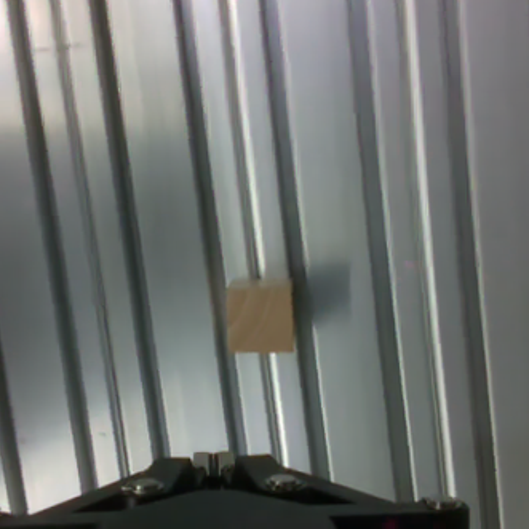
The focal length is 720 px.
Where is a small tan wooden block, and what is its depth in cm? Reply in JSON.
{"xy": [259, 299], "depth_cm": 32.9}
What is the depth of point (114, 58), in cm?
34.9
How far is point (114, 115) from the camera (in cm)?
35.4
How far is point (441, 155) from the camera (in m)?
0.337
